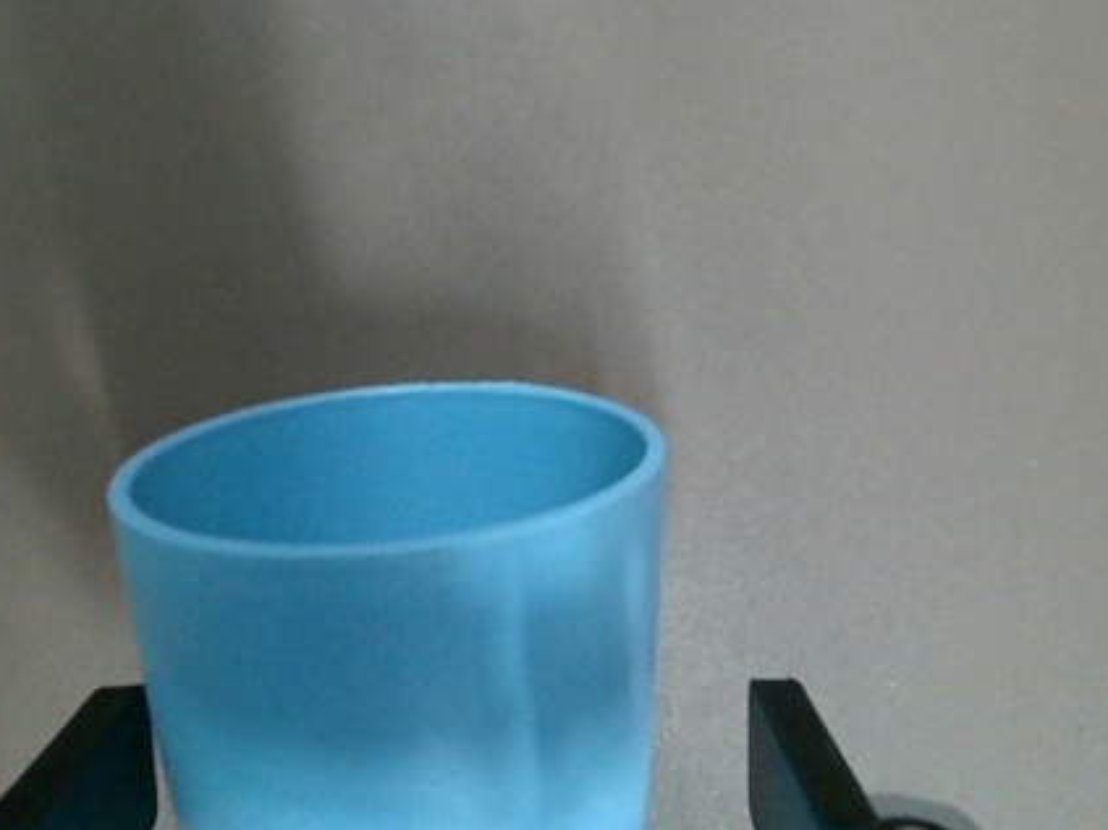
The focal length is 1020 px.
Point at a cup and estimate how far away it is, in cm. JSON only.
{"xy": [394, 585], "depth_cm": 11.6}
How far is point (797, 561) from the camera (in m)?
0.20
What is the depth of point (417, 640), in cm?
11.8
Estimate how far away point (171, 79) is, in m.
0.18
